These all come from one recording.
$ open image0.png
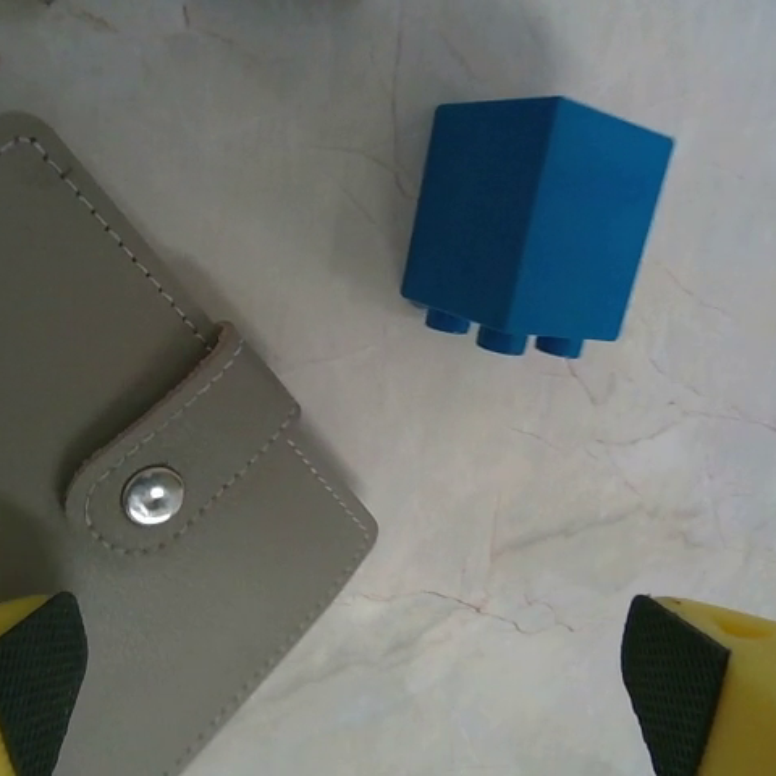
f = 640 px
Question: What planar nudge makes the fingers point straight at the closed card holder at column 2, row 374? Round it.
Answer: 0.05 m to the left; 0.04 m up

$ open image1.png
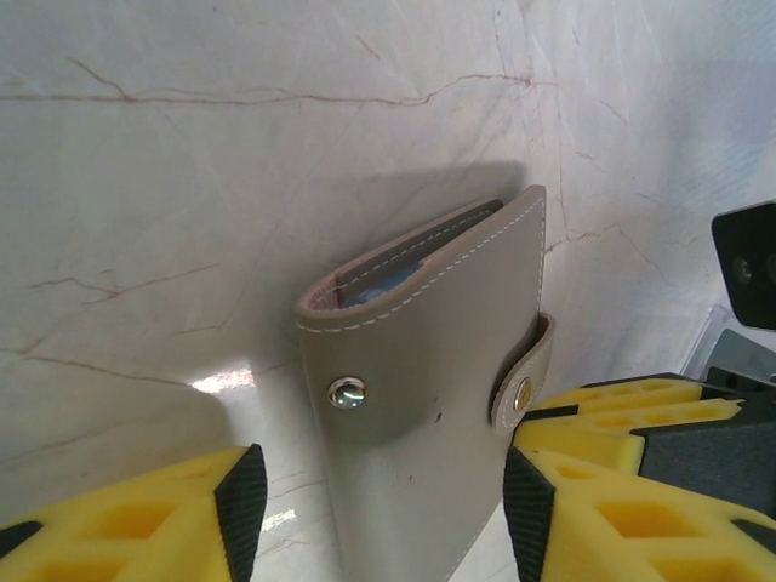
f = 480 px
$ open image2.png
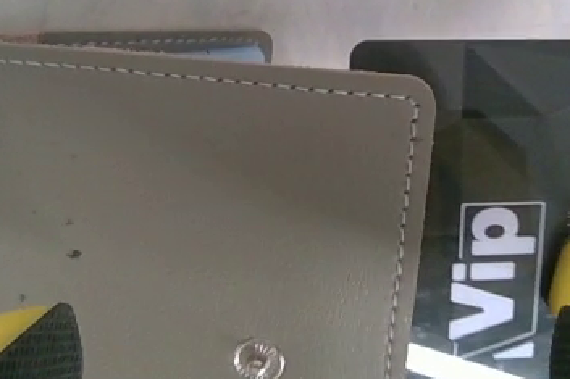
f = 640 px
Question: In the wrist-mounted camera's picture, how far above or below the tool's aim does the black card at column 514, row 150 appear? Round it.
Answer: 0.02 m up

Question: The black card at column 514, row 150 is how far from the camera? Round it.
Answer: 0.11 m

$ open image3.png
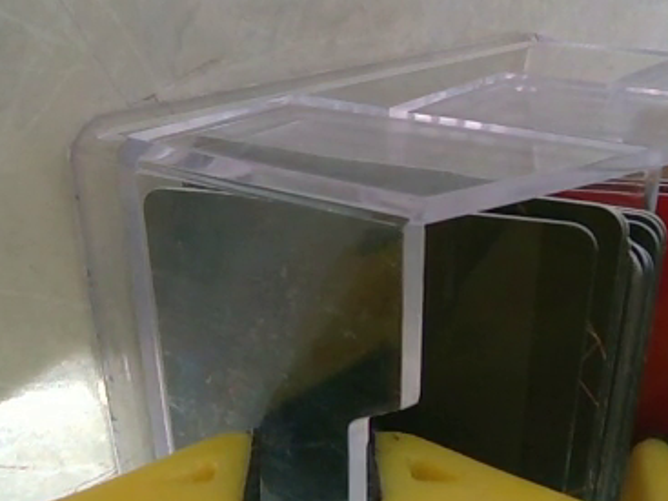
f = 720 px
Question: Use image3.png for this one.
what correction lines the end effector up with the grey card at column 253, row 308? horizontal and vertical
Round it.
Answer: 0.01 m to the left; 0.02 m up

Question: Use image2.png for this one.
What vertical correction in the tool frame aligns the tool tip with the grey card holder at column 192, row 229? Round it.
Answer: 0.01 m up

